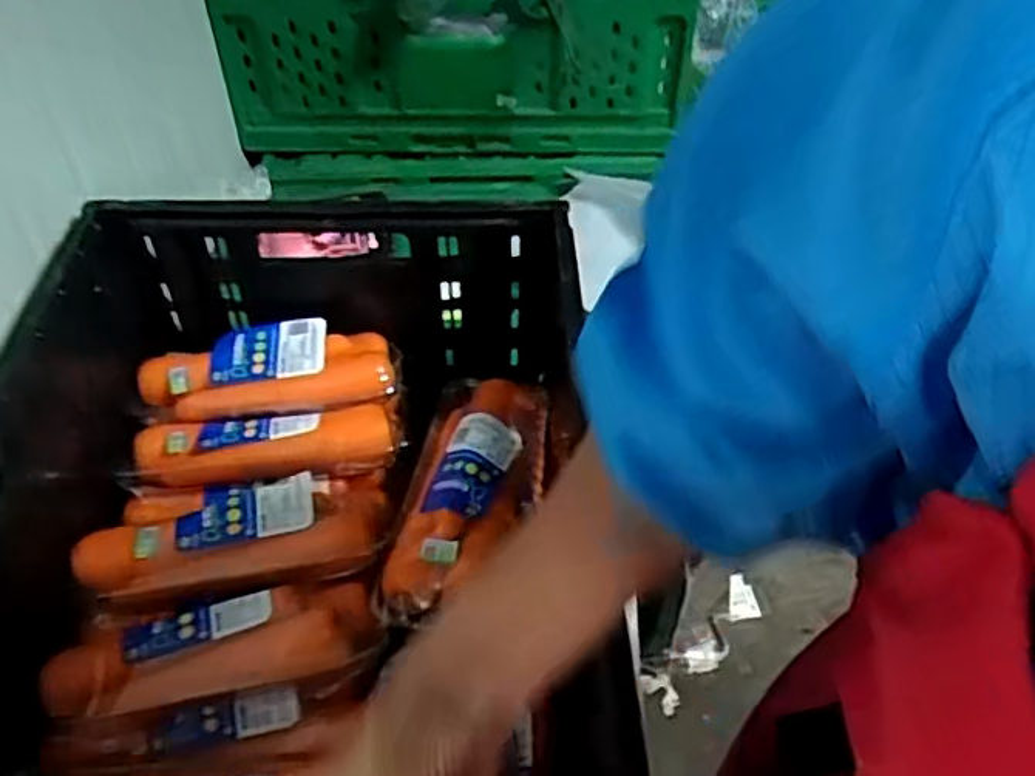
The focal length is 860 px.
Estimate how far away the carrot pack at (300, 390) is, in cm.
75.7
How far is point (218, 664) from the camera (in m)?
0.565
